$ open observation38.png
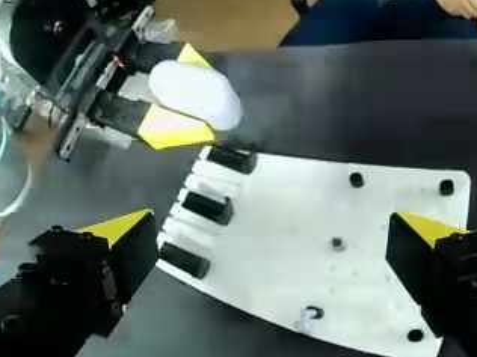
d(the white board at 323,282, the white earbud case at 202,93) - 0.177 metres
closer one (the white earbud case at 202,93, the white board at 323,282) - the white earbud case
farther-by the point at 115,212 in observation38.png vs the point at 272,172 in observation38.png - 0.108 metres
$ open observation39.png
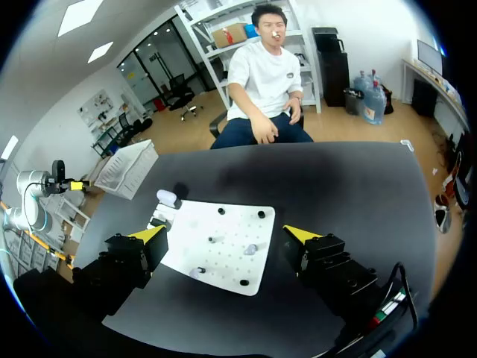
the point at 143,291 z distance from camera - 0.237 metres
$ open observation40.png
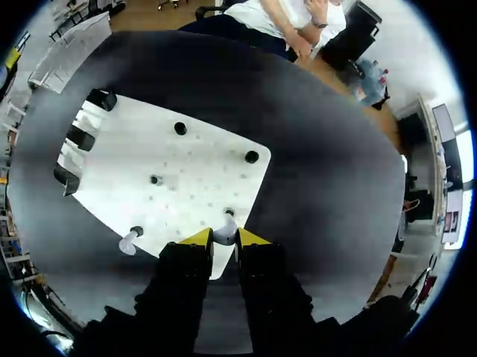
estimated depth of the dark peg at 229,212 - 0.152 metres
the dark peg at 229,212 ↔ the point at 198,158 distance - 0.063 metres
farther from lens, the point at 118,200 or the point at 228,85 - the point at 228,85
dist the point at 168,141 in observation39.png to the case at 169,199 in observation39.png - 2.457 metres
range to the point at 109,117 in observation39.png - 3.493 metres
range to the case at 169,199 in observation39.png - 0.334 metres
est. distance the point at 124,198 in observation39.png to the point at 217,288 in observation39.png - 0.490 metres
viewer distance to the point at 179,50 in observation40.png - 0.191 metres
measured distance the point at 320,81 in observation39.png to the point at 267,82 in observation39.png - 1.504 metres
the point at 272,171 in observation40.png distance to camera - 0.172 metres
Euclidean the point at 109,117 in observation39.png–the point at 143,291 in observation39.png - 5.083 metres
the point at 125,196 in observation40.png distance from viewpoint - 0.147 metres
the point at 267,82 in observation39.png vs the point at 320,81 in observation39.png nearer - the point at 267,82 in observation39.png
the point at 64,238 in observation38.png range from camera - 0.084 metres
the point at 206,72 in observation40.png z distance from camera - 0.186 metres
